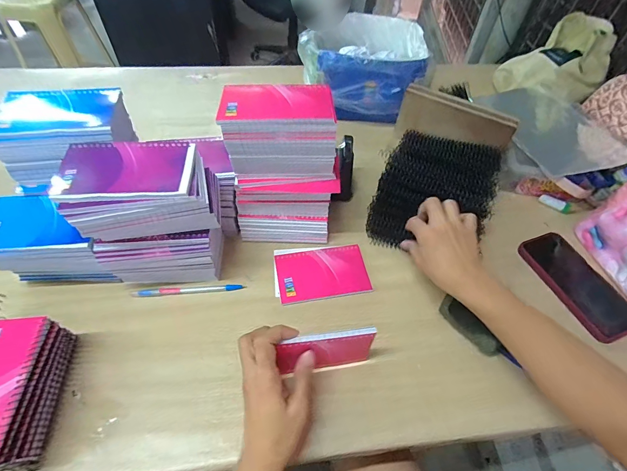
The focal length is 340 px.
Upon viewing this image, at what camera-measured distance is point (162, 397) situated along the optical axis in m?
0.393

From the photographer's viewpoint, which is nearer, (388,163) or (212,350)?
(212,350)

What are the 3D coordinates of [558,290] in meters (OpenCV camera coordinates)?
(0.360, 0.081, 0.500)

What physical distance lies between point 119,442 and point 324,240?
13.92 inches

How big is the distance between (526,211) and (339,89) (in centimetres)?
42.8

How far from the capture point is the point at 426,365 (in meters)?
0.432

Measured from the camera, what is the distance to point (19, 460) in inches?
12.84

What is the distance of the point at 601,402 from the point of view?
32.7cm

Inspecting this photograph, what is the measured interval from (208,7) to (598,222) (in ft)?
7.570

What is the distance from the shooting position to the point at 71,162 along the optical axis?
0.372 meters

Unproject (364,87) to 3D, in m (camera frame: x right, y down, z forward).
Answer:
(0.101, -0.293, 0.674)

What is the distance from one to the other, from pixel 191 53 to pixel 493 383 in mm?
2501

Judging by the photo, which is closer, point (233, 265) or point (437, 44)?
point (233, 265)

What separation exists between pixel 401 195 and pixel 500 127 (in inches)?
8.87

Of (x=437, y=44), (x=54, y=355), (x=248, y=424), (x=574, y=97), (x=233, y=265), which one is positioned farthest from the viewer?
(x=437, y=44)

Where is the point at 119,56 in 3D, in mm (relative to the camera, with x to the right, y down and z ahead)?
(-1253, -1155, 2199)

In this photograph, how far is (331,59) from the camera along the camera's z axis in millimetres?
633

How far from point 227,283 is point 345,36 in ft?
2.031

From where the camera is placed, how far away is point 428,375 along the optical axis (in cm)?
42.6

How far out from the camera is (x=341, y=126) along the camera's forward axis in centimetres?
72.2

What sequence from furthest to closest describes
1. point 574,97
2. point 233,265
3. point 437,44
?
1. point 437,44
2. point 574,97
3. point 233,265

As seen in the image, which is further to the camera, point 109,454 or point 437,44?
point 437,44

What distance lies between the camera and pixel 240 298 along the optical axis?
1.526 feet
